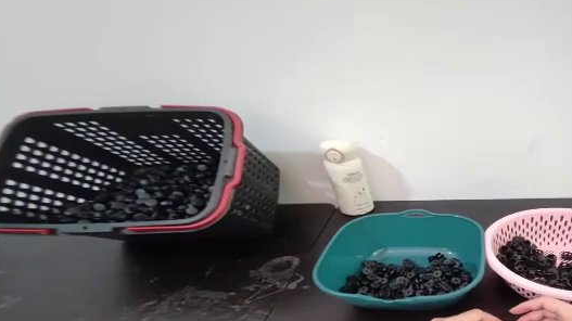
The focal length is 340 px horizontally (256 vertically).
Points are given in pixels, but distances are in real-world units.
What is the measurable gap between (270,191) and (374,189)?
0.627 feet

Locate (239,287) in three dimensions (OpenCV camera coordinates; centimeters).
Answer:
(-8.2, 24.8, 56.1)

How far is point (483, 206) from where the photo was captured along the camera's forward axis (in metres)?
0.632

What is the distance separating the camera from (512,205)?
605mm

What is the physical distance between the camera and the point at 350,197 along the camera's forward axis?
2.212 feet

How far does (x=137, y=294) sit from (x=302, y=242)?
252mm

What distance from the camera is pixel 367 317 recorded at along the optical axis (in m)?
0.442

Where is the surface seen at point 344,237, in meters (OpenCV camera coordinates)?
(0.068, 0.140, 0.514)

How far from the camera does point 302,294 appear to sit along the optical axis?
0.501 meters

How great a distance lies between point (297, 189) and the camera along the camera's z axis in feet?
2.488

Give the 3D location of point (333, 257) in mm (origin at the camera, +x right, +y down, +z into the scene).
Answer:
(46, 163, 466)

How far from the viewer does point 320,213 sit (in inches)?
29.01

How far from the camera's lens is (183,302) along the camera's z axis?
0.562 m

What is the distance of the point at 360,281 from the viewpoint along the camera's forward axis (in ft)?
1.481
